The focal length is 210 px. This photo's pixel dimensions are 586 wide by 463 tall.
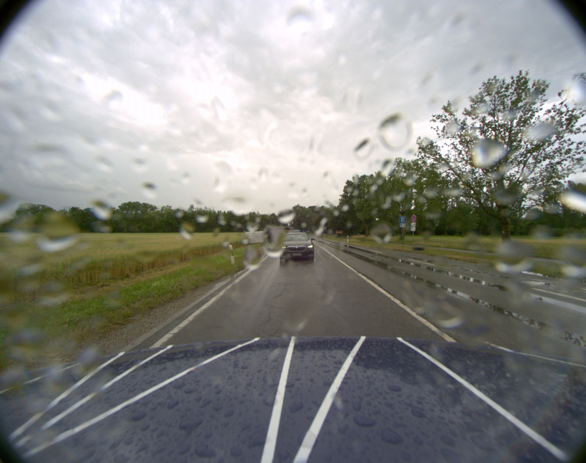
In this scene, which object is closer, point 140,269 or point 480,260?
point 140,269

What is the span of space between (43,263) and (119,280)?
232 centimetres

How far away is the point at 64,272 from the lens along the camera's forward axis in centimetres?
653

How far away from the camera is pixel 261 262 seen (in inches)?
449

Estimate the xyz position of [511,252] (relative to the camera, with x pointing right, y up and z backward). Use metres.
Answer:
(16.70, -1.41, -15.83)

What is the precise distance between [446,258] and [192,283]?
47.6ft

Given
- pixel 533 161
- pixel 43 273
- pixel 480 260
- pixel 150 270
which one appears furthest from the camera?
pixel 533 161

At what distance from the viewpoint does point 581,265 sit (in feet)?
36.5

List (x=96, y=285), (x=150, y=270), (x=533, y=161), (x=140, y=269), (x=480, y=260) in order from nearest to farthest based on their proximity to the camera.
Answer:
(x=96, y=285) < (x=140, y=269) < (x=150, y=270) < (x=480, y=260) < (x=533, y=161)

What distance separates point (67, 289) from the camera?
21.0 feet

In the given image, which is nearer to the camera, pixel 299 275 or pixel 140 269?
pixel 299 275

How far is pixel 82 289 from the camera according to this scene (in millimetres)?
6821

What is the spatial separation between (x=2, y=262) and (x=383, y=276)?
1360 centimetres

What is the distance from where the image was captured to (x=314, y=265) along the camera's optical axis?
9.91m

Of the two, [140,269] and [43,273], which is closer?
[43,273]

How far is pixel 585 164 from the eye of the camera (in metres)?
16.0

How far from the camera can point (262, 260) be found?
12.2m

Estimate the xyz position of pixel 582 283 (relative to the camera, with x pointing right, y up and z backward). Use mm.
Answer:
(10193, -1750, -7278)

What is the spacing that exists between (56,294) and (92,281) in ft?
4.81

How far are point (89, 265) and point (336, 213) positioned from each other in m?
54.3

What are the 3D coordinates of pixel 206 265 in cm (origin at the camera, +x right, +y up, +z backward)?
(-429, -155, -1013)

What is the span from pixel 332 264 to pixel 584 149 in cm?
1903

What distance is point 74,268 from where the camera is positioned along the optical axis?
6866 mm
